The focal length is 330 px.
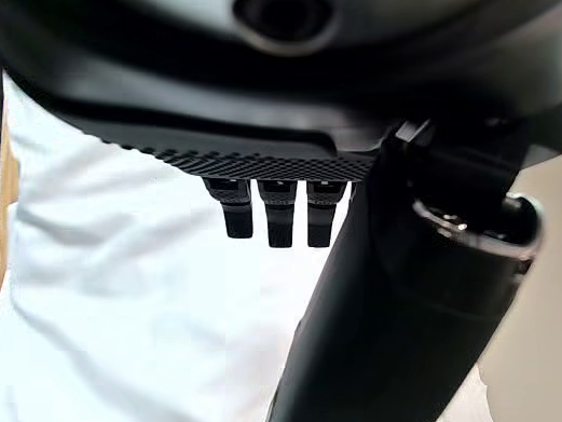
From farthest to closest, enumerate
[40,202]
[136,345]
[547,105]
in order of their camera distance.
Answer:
[40,202] → [136,345] → [547,105]

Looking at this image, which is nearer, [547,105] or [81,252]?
[547,105]

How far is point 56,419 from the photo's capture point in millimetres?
213

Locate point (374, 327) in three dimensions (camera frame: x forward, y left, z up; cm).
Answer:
(6.1, -1.8, -2.3)

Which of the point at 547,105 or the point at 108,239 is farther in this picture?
the point at 108,239

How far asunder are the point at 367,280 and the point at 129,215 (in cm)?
23.4

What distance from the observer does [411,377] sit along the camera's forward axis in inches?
2.48

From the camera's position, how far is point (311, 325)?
0.074 meters

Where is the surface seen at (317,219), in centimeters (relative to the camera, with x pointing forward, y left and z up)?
(16.1, -1.8, -0.4)

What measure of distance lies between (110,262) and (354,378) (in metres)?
0.225

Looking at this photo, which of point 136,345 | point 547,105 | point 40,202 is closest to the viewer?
point 547,105

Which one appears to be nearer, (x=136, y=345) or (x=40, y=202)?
(x=136, y=345)

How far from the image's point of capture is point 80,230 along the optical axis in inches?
10.48

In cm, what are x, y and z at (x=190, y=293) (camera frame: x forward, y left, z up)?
(21.6, 5.9, -5.4)

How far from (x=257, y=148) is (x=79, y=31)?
33 mm

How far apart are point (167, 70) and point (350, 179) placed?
50mm

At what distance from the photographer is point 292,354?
8.3cm

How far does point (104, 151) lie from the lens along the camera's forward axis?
0.896 feet

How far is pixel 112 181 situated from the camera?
269 millimetres

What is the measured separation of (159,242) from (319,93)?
0.211 m

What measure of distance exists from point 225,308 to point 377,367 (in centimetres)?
15.6

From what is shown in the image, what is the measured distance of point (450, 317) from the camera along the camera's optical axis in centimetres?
5.6

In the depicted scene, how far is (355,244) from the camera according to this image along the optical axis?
0.205 feet
